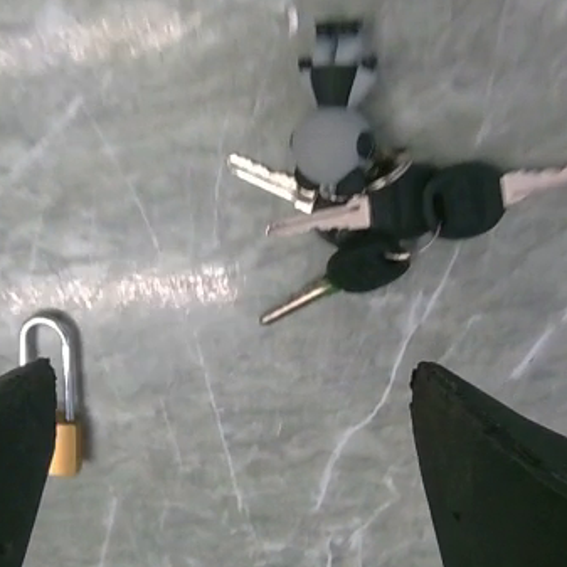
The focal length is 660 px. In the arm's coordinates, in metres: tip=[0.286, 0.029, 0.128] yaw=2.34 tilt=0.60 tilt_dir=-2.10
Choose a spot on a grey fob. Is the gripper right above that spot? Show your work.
Grey fob: at (332, 143)
Going straight down, the gripper lands at: (299, 253)
Offset right in the picture ≈ 0.013 m
Offset up in the picture ≈ 0.043 m
Picture right, in the arm's axes = (cos(yaw), sin(yaw)) = (cos(2.34), sin(2.34)) = (-0.696, 0.718)
Picture up, in the arm's axes = (-sin(yaw), cos(yaw)) = (-0.718, -0.696)
Move = offset right * picture right + offset up * picture up = 0.013 * (-0.696, 0.718) + 0.043 * (-0.718, -0.696) = (-0.040, -0.021) m
New position = tip + move = (0.286, 0.029) + (-0.040, -0.021) = (0.246, 0.008) m
Distance to move = sqrt((-0.040)^2 + (-0.021)^2) = 0.045 m
Lined up (within 0.02 m)? 0.045 >= 0.02, so no
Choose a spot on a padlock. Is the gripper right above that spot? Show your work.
Padlock: at (47, 318)
Going straight down, the gripper lands at: (299, 253)
Offset right in the picture ≈ -0.105 m
Offset up in the picture ≈ -0.032 m
Picture right, in the arm's axes = (cos(yaw), sin(yaw)) = (cos(2.34), sin(2.34)) = (-0.696, 0.718)
Picture up, in the arm's axes = (-sin(yaw), cos(yaw)) = (-0.718, -0.696)
Move = offset right * picture right + offset up * picture up = -0.105 * (-0.696, 0.718) + (-0.032) * (-0.718, -0.696) = (0.096, -0.053) m
New position = tip + move = (0.286, 0.029) + (0.096, -0.053) = (0.382, -0.024) m
Distance to move = sqrt(0.096^2 + (-0.053)^2) = 0.110 m
Lined up (within 0.02 m)? 0.110 >= 0.02, so no
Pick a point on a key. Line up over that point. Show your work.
Key: at (280, 184)
Going straight down, the gripper lands at: (299, 253)
Offset right in the picture ≈ -0.007 m
Offset up in the picture ≈ 0.026 m
Picture right, in the arm's axes = (cos(yaw), sin(yaw)) = (cos(2.34), sin(2.34)) = (-0.696, 0.718)
Picture up, in the arm's axes = (-sin(yaw), cos(yaw)) = (-0.718, -0.696)
Move = offset right * picture right + offset up * picture up = -0.007 * (-0.696, 0.718) + 0.026 * (-0.718, -0.696) = (-0.014, -0.023) m
New position = tip + move = (0.286, 0.029) + (-0.014, -0.023) = (0.272, 0.006) m
Distance to move = sqrt((-0.014)^2 + (-0.023)^2) = 0.027 m
Lined up already (within 0.02 m)? 0.027 >= 0.02, so no
